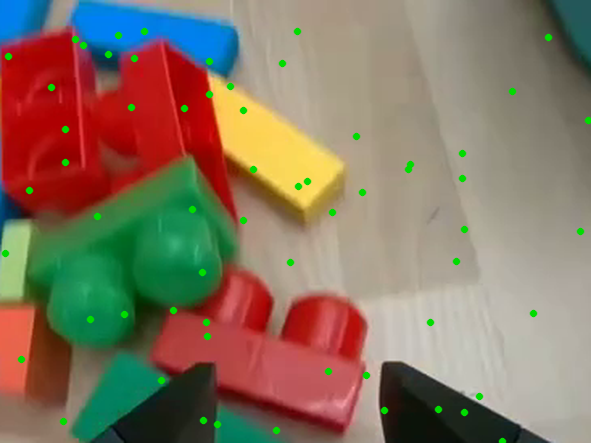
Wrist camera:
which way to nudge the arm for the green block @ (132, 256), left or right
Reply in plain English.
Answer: left
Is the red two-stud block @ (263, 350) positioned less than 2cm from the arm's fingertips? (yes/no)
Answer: no
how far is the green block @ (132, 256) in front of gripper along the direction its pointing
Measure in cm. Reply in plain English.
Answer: Roughly 6.3cm ahead of the tips.
